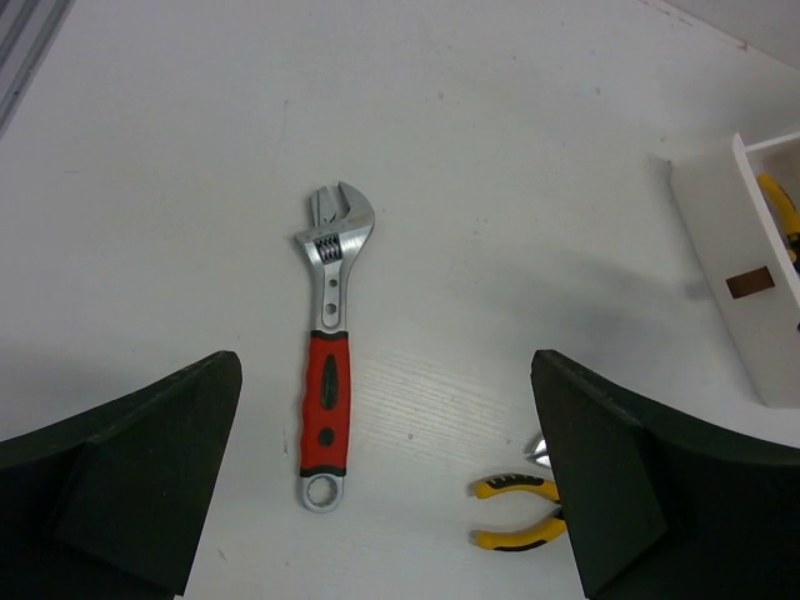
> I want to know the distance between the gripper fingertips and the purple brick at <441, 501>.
I can't see the purple brick here.
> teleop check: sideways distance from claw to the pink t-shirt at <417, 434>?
I don't see a pink t-shirt.
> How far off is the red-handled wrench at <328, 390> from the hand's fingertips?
That's about 22.2 cm.
